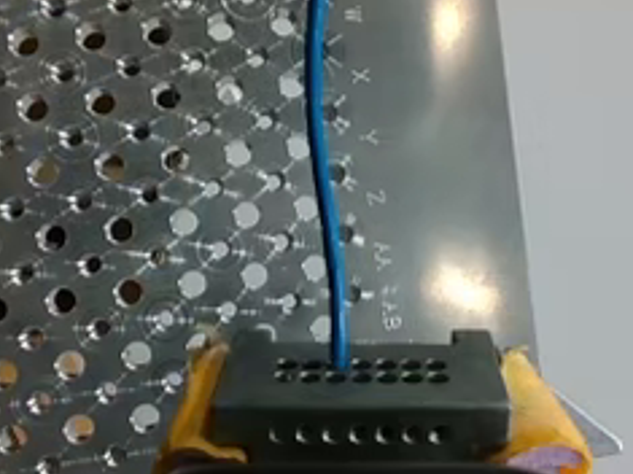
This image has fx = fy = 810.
So is the surface at (241, 238) further from the camera than 180 millimetres, would you say?
Answer:
yes
Depth to the surface at (28, 44), please.
Answer:
255 millimetres
The surface at (109, 152) is how far from the camera?
Answer:
256 millimetres
dist the surface at (499, 127) to the surface at (109, 152)?
Answer:
127 millimetres
What's the distance to the surface at (33, 389) from the camera position?
Answer:
251 millimetres
how far away is the surface at (33, 389) from the surface at (28, 44)
Answer:
105 millimetres
Next, the distance between the surface at (92, 92) and the surface at (572, 55).
Answer:
165 millimetres
Guess how far the surface at (92, 92) is from the lens.
Answer:
257 millimetres
